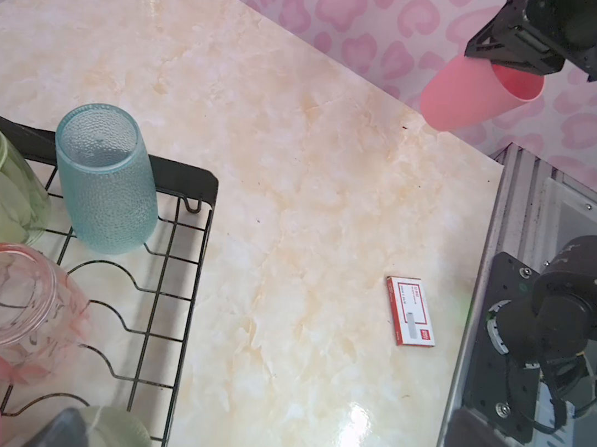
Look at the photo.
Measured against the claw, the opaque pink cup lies right.
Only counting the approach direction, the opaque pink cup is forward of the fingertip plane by 32.8 centimetres.
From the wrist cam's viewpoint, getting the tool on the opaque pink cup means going up.
